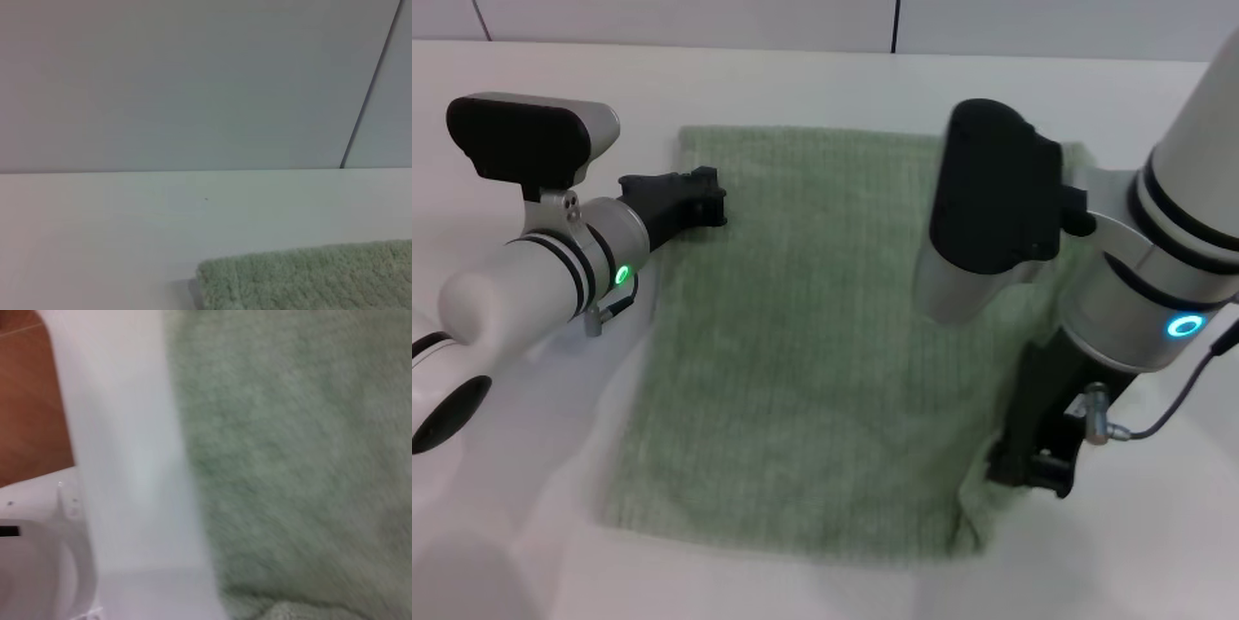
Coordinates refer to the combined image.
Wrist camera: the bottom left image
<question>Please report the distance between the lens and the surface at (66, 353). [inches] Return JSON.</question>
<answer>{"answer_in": 11.1}</answer>
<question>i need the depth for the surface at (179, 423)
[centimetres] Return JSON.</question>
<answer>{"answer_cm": 26.4}</answer>
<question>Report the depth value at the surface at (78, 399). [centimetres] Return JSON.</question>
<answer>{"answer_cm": 27.6}</answer>
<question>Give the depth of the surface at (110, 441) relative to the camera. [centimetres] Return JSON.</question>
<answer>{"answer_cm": 26.9}</answer>
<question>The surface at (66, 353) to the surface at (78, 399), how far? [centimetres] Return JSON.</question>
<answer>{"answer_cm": 3.5}</answer>
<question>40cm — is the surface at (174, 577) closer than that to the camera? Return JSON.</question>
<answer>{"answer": true}</answer>
